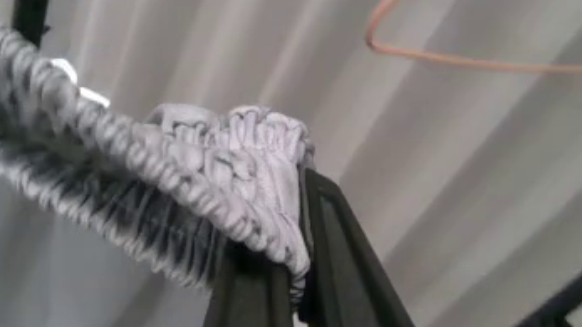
Query: depth check: pixel column 165, row 52 beyond pixel column 371, row 140?
Result: Yep.
Query: I'd like the distance from the camera to pixel column 141, row 52. (Unit: m)
Result: 1.45 m.
Query: Tell me the distance from the viewpoint to pixel column 301, row 42. (Unit: m)
Result: 1.24 m.
